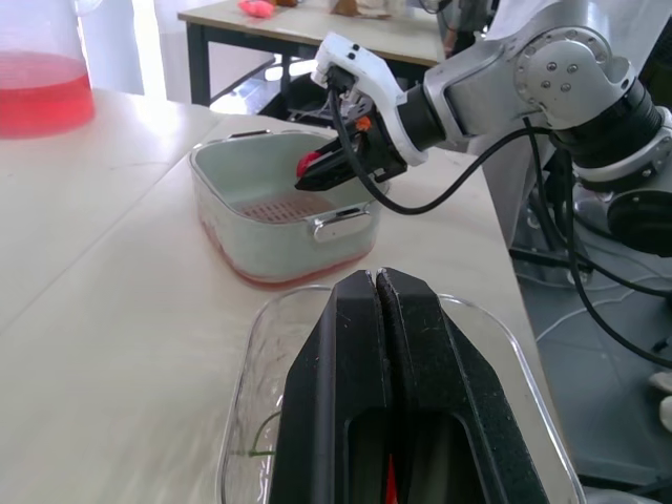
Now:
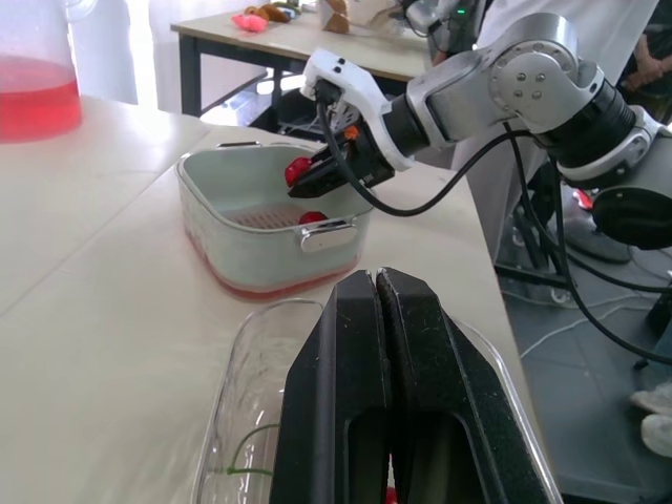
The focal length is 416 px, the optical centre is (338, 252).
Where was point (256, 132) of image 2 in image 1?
[266, 120]
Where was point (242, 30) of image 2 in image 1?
[248, 17]
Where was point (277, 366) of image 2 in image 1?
[294, 353]
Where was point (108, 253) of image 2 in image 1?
[126, 245]
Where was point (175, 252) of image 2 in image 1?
[191, 242]
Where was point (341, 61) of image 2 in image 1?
[355, 47]
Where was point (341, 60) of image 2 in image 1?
[355, 46]
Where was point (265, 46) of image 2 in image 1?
[272, 32]
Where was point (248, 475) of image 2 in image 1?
[268, 457]
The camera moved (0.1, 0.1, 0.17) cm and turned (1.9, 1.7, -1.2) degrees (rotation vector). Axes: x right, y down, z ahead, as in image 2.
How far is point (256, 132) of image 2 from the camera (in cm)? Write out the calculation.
Match in image 1: (266, 120)
Lens distortion: small
Without the rotation = (266, 120) rotated by (-1.9, -1.7, 1.2) degrees = (257, 133)
Disparity in x = 257 - 256 = 1 px, too small to triangulate
Depth by eye ≈ 63.0 cm
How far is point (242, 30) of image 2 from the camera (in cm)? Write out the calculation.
Match in image 1: (248, 17)
Lens distortion: small
Without the rotation = (248, 17) rotated by (-1.9, -1.7, 1.2) degrees = (241, 31)
Disparity in x = 241 - 242 = -1 px, too small to triangulate
Depth by eye ≈ 118.5 cm
